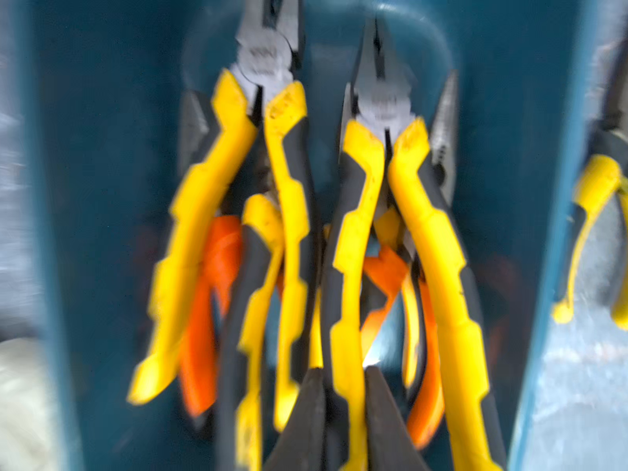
In three-dimensional space, how far apart are the point at <59, 83> and the point at <522, 427>? No need to be exact. Answer in a sentence. -> As the crow flies, the point at <59, 83> to the point at <522, 427> is 19 cm.
Under 4 cm from the camera, the point at <59, 83>? Write 1 for yes and 0 for no. -> 0
How far does the point at <206, 387> lie from the point of view of this shot? No need to be exact. Answer in a sentence. -> From the viewpoint of this photo, the point at <206, 387> is 13 cm away.
What's the camera's distance to the point at <522, 427>? No need to be exact. Answer in a sentence. -> The point at <522, 427> appears at a camera distance of 9 cm.
How far off is the point at <63, 104> from the point at <206, 387>? No need to be exact. Answer in a sentence. -> From the point at <206, 387> to the point at <63, 104> it is 12 cm.
Which one's further back, the point at <521, 295> or the point at <205, 110>? Answer in a sentence. -> Looking at the point at <521, 295> and the point at <205, 110>, the one further back is the point at <205, 110>.
